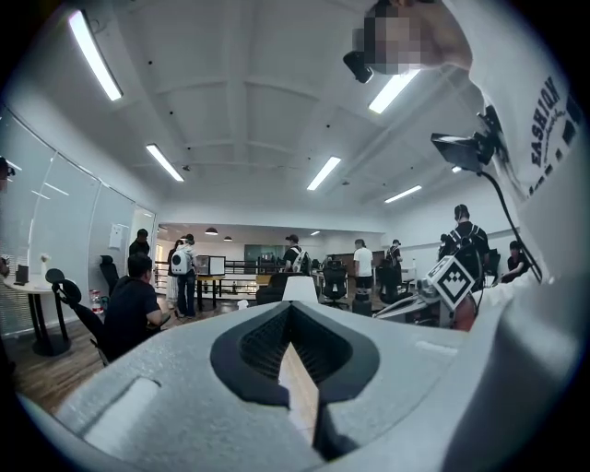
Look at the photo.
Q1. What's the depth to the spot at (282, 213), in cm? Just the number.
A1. 406

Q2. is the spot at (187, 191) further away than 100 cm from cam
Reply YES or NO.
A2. YES

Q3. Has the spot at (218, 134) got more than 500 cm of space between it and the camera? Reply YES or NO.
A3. NO

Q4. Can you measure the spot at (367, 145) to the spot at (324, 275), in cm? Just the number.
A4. 309

